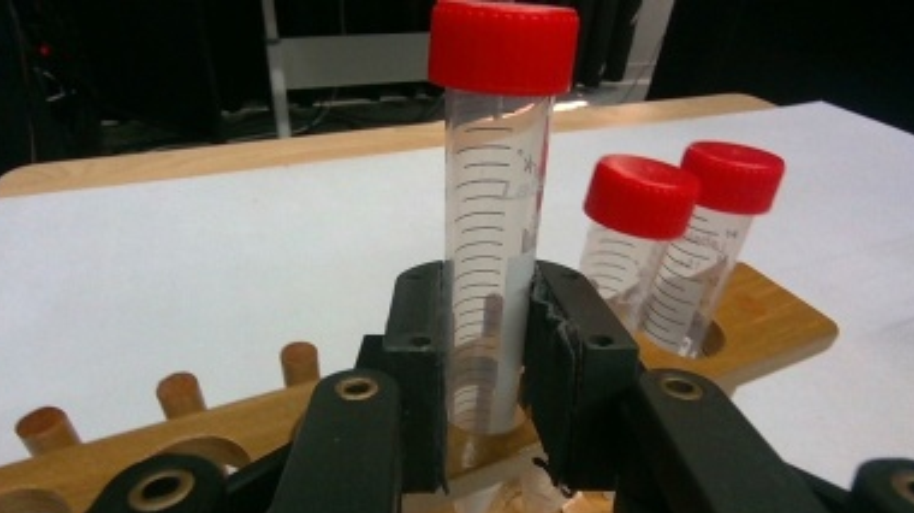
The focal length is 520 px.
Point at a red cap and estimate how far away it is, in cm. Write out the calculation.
Location: (503, 44)
Opposite edges: (432, 43), (573, 54)
Size in pixels = √((573 − 432)² + (54 − 43)²) = 141 px
Physical size ≈ 1.9 cm
Depth = focal length × physical size ÷ size in pixels = 520 × 1.9 ÷ 141 = 7.0 cm
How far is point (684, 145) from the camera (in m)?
0.465
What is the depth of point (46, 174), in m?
0.391
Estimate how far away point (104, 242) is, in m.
0.296
